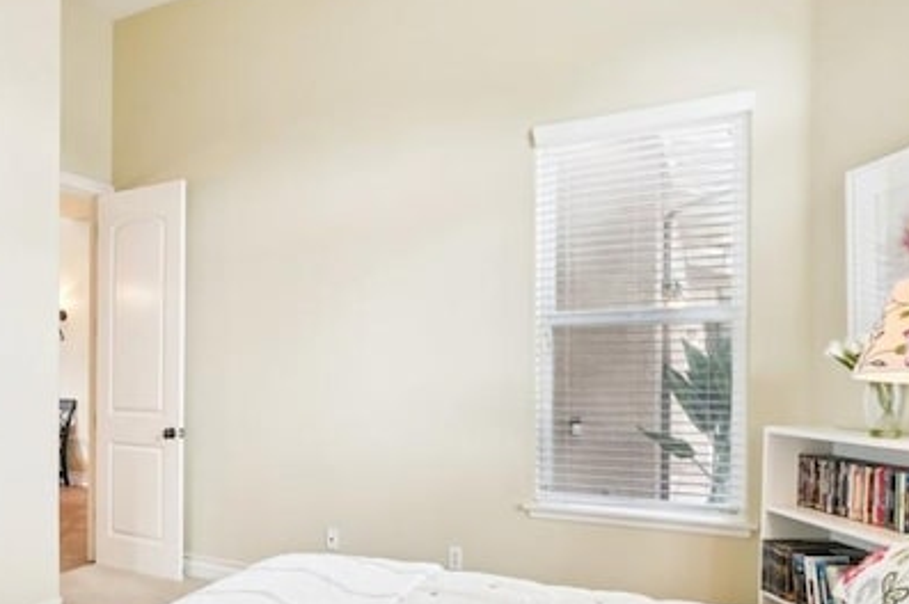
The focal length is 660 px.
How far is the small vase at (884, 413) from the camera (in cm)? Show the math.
Edge pixels: (884, 383), (884, 437)
Real size ~ 17.7 cm
Size in the image = 437 - 383 = 54 px
Depth = focal length * real size / size in the image = 660 * 17.7 / 54 = 216.3 cm
